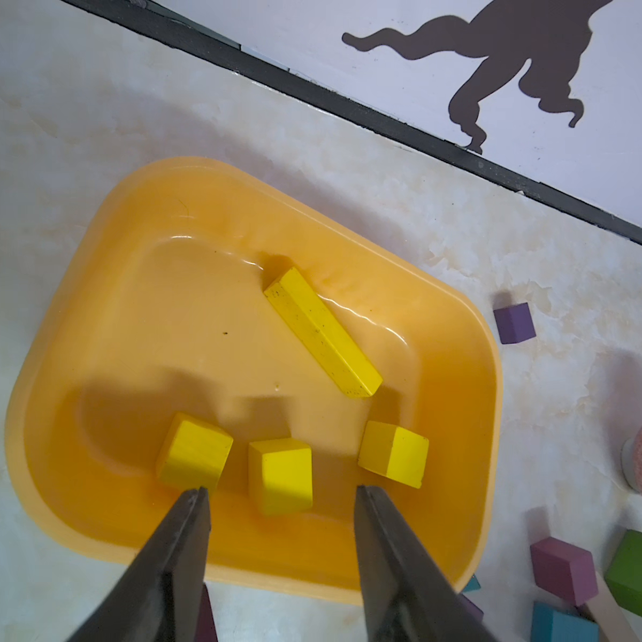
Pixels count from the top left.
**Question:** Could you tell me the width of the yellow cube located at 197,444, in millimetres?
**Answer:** 32 millimeters

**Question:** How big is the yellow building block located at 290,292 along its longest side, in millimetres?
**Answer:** 89 millimeters

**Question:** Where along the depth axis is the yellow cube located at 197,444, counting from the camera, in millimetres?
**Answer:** 179 millimeters

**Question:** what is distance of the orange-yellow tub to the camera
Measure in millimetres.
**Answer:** 209 millimeters

